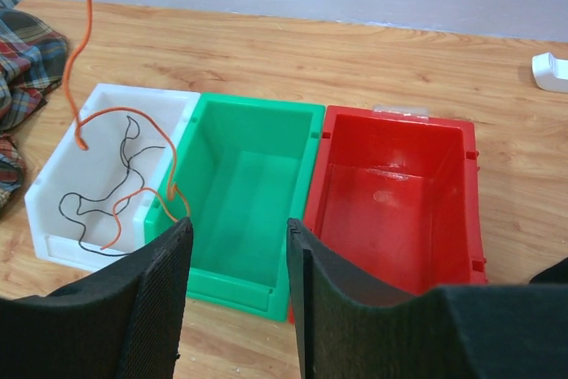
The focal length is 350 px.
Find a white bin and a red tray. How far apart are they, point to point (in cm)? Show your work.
White bin: pixel (81, 171), depth ≈ 35.0 cm
Red tray: pixel (393, 205), depth ≈ 33.5 cm
Gap across the image ≈ 30.9 cm
Depth gap = 35.0 − 33.5 = 1.5 cm
Distance = √(gap across the image² + depth gap²) = √(30.9² + 1.5²) = 30.9 cm
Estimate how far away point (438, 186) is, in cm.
31.6
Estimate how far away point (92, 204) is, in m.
0.365
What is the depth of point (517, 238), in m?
0.306
